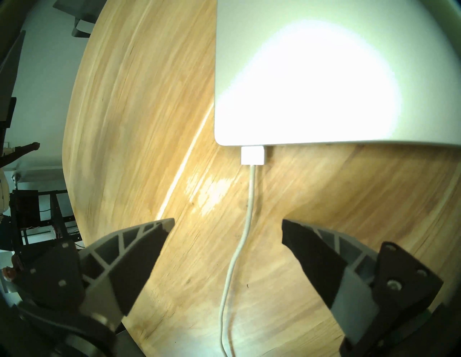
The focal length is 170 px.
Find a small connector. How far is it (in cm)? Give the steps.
Location: (253, 155)
Opposite edges: (253, 146), (253, 165)
Span in pixels = 165 - 146 = 19 px
Actual span ≈ 1.2 cm
Depth = focal length × actual span / span in pixels = 170 × 1.2 / 19 = 10.7 cm
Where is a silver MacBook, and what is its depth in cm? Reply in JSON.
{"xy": [309, 71], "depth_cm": 8.9}
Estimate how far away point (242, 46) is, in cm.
10.9
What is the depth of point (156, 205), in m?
0.194
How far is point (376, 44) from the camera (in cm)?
6.9
